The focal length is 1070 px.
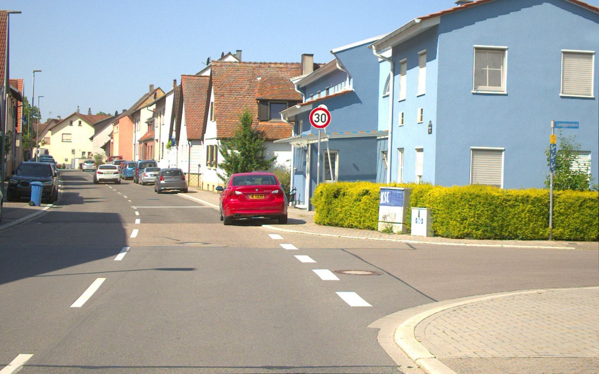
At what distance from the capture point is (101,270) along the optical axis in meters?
16.1

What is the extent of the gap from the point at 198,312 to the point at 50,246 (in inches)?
385

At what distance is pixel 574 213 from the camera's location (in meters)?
24.1

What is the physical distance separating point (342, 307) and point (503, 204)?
12526 mm

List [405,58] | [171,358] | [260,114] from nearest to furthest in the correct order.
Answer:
[171,358] → [405,58] → [260,114]

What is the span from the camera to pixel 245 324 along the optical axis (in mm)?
10821

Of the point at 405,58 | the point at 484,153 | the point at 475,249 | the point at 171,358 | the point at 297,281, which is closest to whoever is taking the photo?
the point at 171,358

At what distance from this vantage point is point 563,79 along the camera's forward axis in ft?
96.7

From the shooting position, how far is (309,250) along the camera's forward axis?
21.0 metres

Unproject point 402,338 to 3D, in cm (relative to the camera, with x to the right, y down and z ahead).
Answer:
(98, 144, 993)

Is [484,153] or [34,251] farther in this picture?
[484,153]

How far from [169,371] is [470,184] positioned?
21.7 m

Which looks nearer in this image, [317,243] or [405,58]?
[317,243]

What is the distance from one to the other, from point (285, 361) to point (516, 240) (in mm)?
16295

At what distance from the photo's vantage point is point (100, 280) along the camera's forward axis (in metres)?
14.6

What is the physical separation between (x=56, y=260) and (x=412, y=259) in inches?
247

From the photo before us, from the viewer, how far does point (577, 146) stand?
29.1 m

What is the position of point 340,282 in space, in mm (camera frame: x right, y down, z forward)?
(610, 1388, 15097)

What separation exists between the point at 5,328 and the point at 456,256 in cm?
1141

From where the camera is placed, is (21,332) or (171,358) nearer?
(171,358)

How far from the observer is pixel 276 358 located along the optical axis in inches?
351

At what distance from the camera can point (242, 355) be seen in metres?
9.10

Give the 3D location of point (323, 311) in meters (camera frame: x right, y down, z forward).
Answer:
(0.29, 1.42, 11.85)
